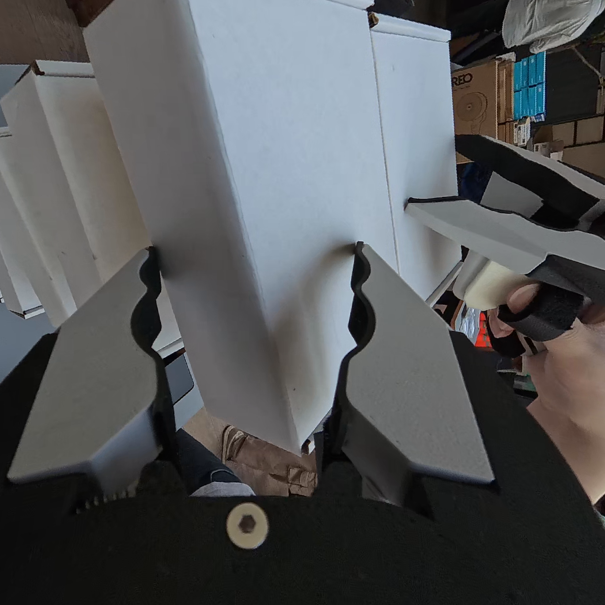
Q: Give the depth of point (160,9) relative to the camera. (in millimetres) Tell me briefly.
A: Depth: 82 millimeters.
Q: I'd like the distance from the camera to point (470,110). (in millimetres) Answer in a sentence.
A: The camera is 2514 millimeters from point (470,110).
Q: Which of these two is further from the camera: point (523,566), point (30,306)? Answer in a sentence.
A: My answer is point (30,306).
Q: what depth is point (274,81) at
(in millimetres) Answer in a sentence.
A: It's roughly 105 millimeters from the lens.
